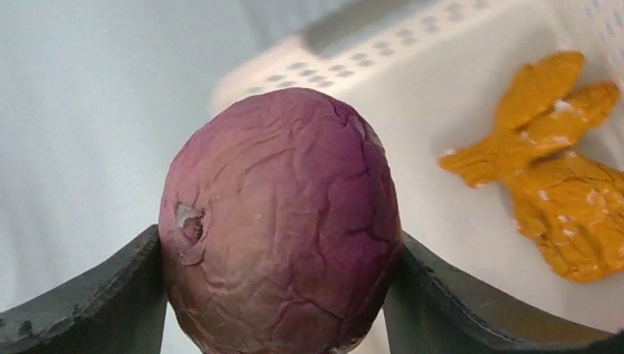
How far away does the point at (445, 225) sit from the point where this was shot? Tell me briefly.

The point at (445, 225) sits about 0.317 metres away.

Any idea how far the point at (445, 225) is from the point at (317, 72)? Tell me briefly.

Straight line: 0.128 metres.

How far is the point at (115, 218) away from the point at (506, 140)? Tell me briefly.

0.322 metres

i need the depth for the point at (506, 140)
Tell me briefly.

The camera is 0.287 metres from the point at (506, 140).

How much distance separates the camera from the point at (317, 72)? Tell me briefly.

Roughly 0.293 metres from the viewpoint.

Give the 3D distance separating the point at (127, 175) and the point at (34, 16). Tell me briefly.

They're about 0.202 metres apart.

